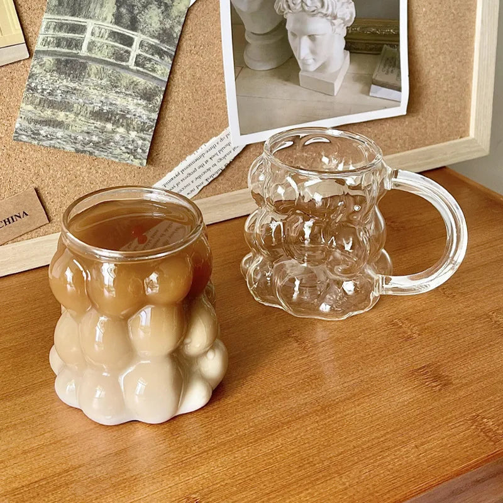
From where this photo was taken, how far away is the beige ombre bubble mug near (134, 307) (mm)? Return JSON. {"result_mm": 424}
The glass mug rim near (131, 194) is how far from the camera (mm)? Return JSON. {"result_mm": 460}
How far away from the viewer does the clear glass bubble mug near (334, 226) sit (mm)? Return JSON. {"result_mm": 497}
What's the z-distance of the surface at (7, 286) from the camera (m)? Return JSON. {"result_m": 0.538}
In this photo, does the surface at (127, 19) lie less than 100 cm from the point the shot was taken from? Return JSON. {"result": true}
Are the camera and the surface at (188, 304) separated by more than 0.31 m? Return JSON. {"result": true}
